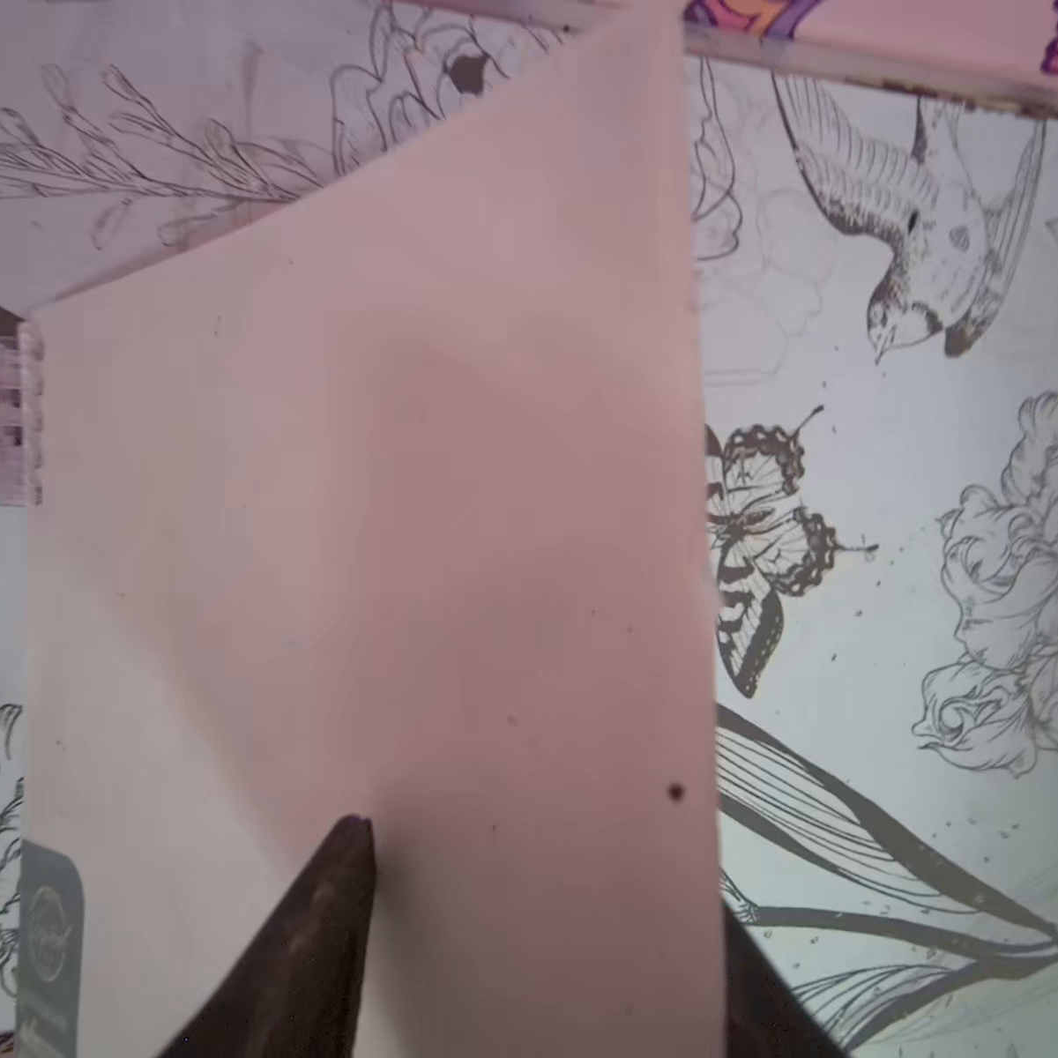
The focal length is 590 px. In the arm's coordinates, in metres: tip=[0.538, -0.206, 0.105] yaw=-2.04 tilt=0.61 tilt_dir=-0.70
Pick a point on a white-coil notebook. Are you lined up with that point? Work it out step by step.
White-coil notebook: pixel (13, 420)
Spot straight below the gripper: (463, 731)
Gap right in the image ≈ -0.130 m
Gap up in the image ≈ 0.086 m
Image right, in the arm's axes = (cos(yaw), sin(yaw)) = (cos(-2.04), sin(-2.04)) = (-0.452, -0.892)
Image up, in the arm's axes = (-sin(yaw), cos(yaw)) = (0.892, -0.452)
Move = gap right · image right + gap up · image up = -0.130 · (-0.452, -0.892) + 0.086 · (0.892, -0.452) = (0.135, 0.077) m
Goal = tip + move = (0.538, -0.206) + (0.135, 0.077) = (0.673, -0.129) m
Distance to move = √(0.135² + 0.077²) = 0.155 m
Lined up (within 0.02 m)? 0.155 ≥ 0.02, so no
